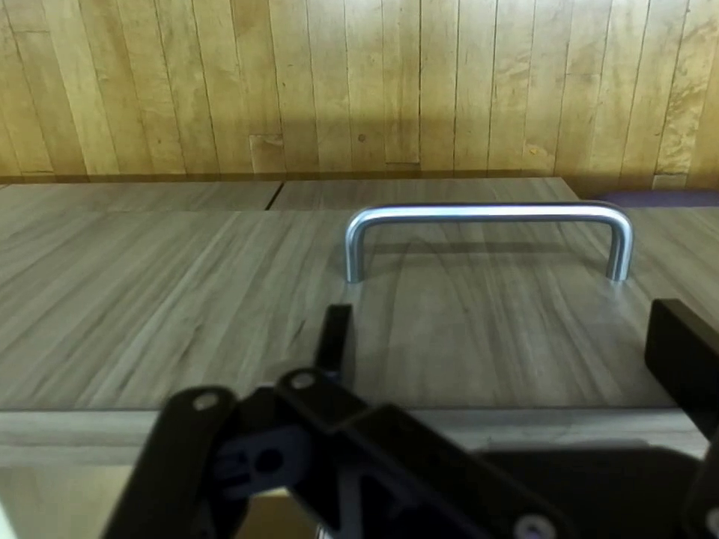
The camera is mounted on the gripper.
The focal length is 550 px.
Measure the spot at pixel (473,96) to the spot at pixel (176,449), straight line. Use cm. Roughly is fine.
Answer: Estimated: 87 cm.
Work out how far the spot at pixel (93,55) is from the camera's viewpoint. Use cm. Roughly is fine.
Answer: Somewhere near 90 cm.
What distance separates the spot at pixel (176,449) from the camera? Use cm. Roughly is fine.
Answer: 10 cm, roughly.
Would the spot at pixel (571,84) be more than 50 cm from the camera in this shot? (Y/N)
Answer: Y
